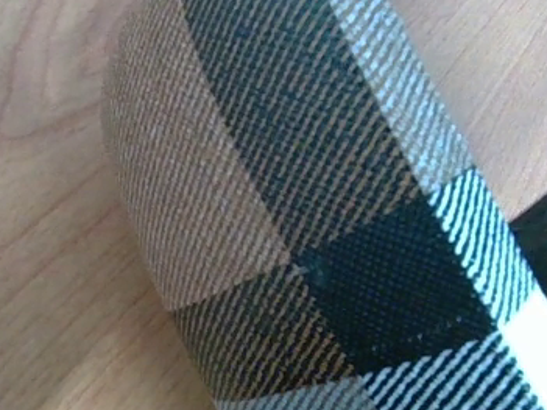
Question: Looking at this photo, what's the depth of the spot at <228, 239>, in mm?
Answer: 86 mm.

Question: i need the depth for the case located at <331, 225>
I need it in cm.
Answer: 8 cm.

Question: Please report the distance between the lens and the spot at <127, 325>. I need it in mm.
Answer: 126 mm.

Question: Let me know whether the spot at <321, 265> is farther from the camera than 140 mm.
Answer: No.

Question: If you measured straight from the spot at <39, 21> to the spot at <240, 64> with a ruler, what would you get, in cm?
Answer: 8 cm.

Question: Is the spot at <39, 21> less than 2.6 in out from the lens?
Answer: No.

